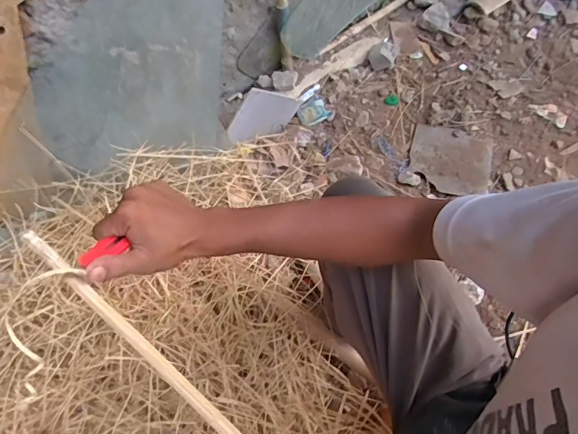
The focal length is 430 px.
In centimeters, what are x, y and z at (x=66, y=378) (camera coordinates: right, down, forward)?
(-40.7, 29.7, 81.2)

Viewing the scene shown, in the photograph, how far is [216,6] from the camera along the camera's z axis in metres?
0.97

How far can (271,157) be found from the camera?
1.10 metres

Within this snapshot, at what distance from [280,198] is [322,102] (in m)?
0.35

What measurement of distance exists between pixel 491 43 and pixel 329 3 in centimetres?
54.4

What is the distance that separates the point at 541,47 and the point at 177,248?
55.65 inches

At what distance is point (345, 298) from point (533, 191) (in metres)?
0.27

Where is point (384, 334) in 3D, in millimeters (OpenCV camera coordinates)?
(120, 148, 529)

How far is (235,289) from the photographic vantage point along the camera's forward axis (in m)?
0.85

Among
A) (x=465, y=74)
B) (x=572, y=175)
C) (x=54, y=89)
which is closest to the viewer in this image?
(x=54, y=89)

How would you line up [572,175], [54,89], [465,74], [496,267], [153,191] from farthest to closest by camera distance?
1. [465,74]
2. [572,175]
3. [54,89]
4. [153,191]
5. [496,267]

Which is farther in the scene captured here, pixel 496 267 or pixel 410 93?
pixel 410 93

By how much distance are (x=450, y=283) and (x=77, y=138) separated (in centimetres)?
81.1

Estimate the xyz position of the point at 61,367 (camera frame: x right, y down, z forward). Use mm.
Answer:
(-420, 279, 820)

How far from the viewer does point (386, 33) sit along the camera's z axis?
51.13 inches

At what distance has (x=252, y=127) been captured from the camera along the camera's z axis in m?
1.12

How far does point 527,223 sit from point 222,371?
63.4 cm

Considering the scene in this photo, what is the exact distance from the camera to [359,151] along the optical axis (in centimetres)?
113.8

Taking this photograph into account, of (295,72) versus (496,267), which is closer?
(496,267)

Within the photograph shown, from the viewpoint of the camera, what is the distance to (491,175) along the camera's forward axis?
1.09 metres

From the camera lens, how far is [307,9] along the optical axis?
3.744ft

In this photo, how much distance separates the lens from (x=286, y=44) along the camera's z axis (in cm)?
117.1

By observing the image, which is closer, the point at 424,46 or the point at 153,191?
the point at 153,191
